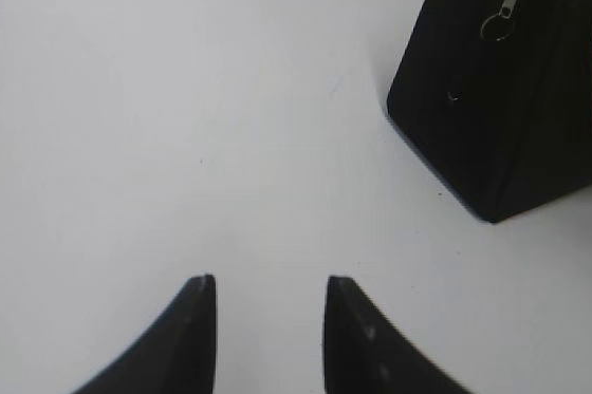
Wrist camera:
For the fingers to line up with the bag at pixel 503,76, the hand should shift 16 centimeters right.
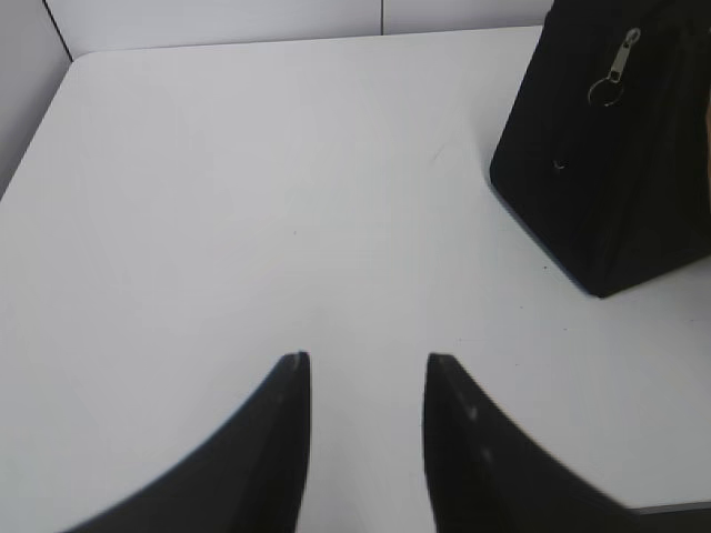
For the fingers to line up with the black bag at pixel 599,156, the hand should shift 16 centimeters right.
